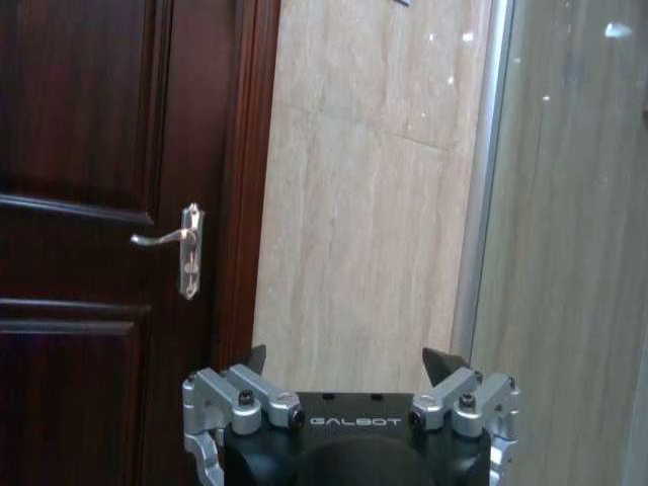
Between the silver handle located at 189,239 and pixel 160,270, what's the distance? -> About 3.2 inches.
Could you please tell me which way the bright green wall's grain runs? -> The wall is actually beige rather than bright green, and its grain runs roughly vertically.
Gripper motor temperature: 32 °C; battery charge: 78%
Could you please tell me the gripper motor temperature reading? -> It is 32 °C.
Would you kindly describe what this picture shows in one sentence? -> A black and silver robot gripper is in front of a dark reddish-brown wooden door with a metal handle, beside a beige wall and a shiny panel with a metal edge.
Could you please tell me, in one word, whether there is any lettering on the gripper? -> Yes.
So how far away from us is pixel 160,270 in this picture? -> Somewhere near 27.3 inches.
